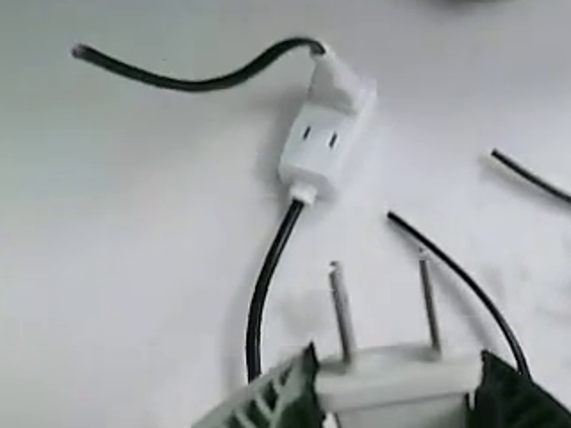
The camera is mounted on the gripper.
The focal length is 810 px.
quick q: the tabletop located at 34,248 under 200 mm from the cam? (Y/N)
N
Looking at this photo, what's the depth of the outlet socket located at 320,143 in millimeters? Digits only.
320
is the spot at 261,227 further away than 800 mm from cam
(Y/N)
N
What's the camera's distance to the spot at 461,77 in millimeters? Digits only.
340
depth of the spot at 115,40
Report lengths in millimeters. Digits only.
372
